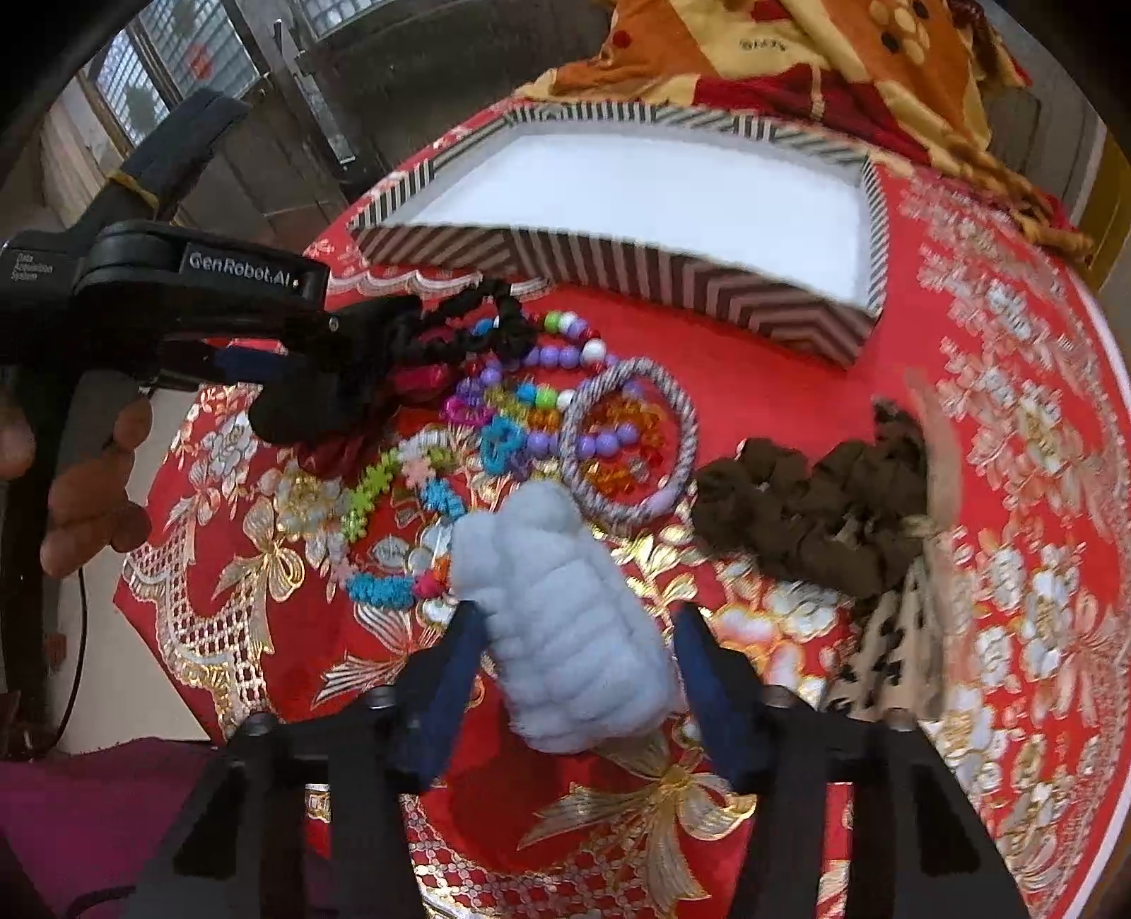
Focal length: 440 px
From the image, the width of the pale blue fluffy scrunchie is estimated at 1.7 inches.
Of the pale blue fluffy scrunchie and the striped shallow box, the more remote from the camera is the striped shallow box.
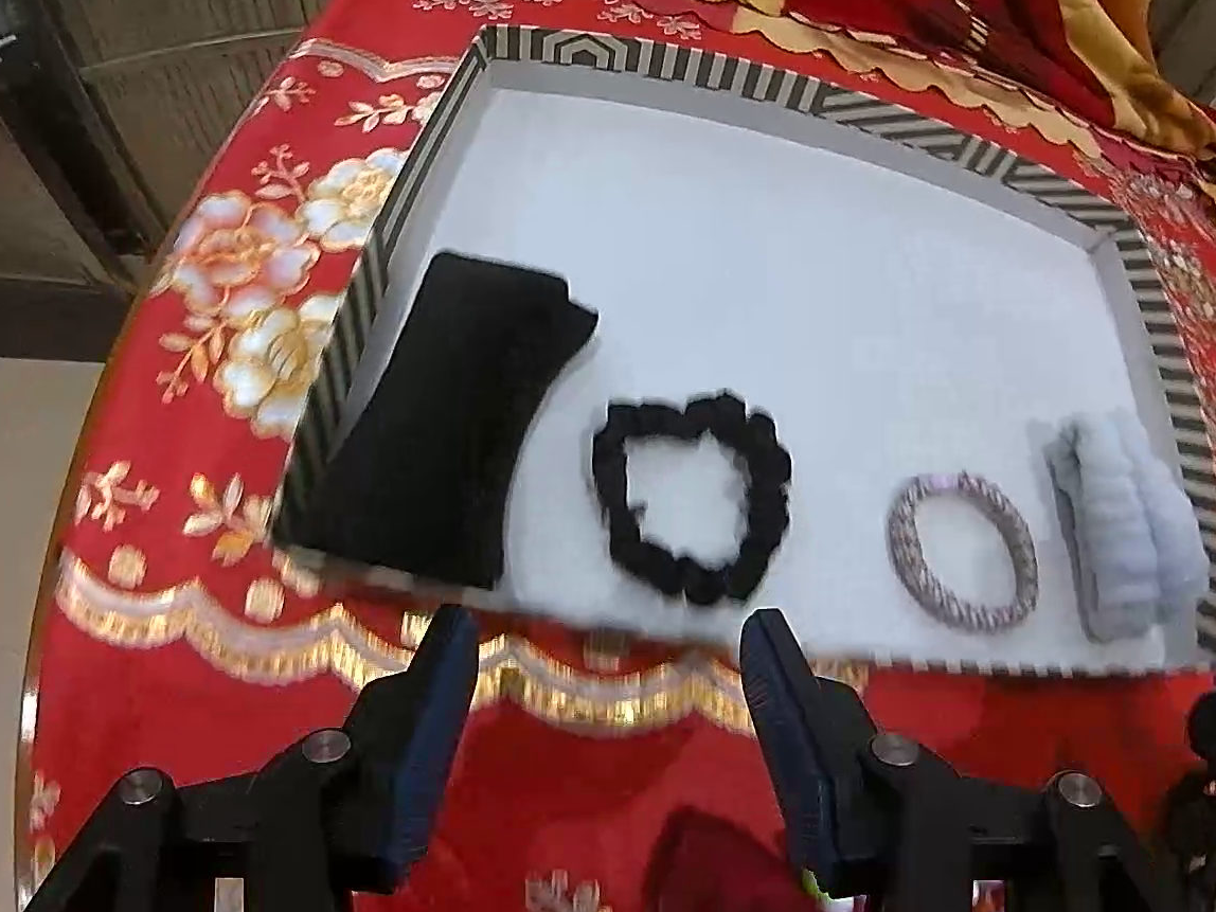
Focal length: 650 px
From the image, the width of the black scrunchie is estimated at 2.1 inches.
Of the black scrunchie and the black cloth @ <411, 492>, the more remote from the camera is the black scrunchie.
